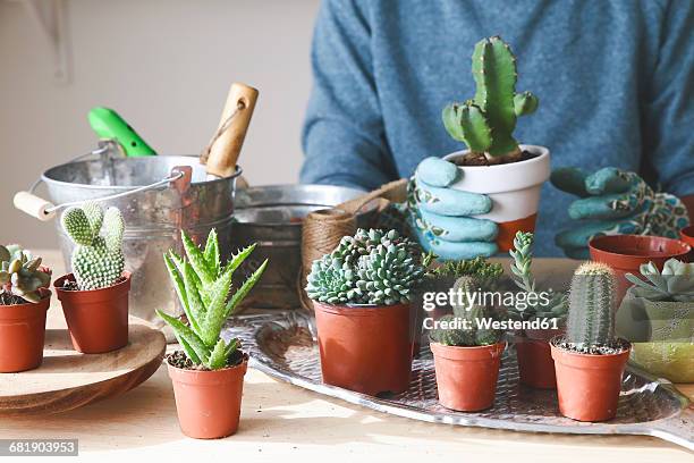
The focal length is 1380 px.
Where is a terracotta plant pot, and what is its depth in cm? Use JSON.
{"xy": [508, 191], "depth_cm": 119.3}
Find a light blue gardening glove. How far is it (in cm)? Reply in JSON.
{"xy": [615, 208], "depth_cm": 135.7}
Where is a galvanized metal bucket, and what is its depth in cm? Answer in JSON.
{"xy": [150, 215], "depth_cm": 117.4}
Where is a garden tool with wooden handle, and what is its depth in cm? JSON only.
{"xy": [230, 132], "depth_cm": 124.1}
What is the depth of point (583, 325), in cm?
100.5
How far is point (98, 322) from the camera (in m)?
1.072
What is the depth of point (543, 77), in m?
1.656
